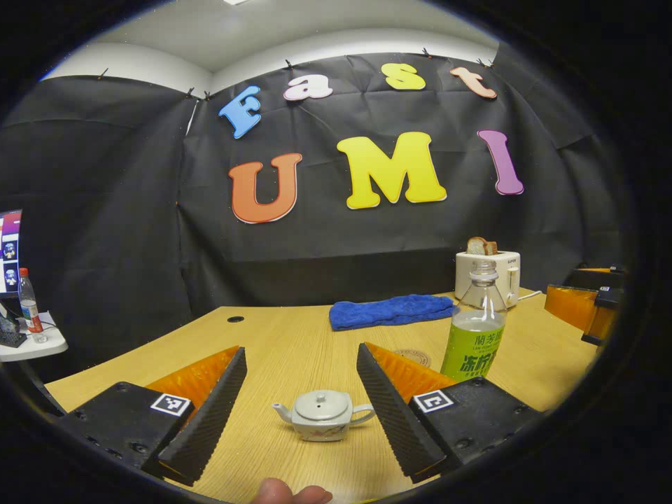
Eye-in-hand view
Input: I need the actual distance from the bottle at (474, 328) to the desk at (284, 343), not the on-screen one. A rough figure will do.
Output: 38 centimetres.
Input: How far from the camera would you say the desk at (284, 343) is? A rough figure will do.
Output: 43 centimetres.
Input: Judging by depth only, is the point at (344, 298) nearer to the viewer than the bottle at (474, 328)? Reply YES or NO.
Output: NO.
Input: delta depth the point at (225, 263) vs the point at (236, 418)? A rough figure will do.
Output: 59 centimetres.
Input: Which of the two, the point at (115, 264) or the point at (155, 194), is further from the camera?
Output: The point at (155, 194).
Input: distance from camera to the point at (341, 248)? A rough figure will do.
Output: 71 centimetres.
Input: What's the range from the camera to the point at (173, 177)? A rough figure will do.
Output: 77 centimetres.
